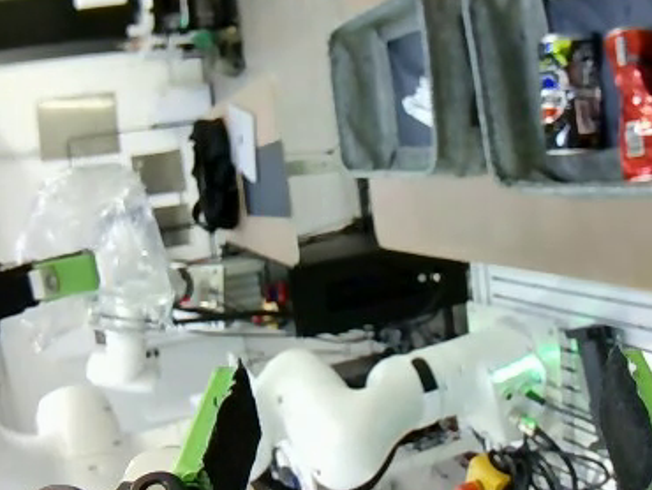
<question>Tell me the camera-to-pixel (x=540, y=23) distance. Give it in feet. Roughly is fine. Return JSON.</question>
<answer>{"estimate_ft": 2}</answer>
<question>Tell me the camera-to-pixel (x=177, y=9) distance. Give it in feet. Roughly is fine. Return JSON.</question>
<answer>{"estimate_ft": 17}</answer>
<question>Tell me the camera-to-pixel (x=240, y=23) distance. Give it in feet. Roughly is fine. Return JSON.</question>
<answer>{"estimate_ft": 17}</answer>
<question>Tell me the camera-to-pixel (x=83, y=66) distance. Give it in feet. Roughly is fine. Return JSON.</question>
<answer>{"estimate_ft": 19}</answer>
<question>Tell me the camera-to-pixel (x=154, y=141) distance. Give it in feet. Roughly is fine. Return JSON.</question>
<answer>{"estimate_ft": 20}</answer>
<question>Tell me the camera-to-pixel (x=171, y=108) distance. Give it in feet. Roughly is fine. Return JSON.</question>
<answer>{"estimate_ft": 20}</answer>
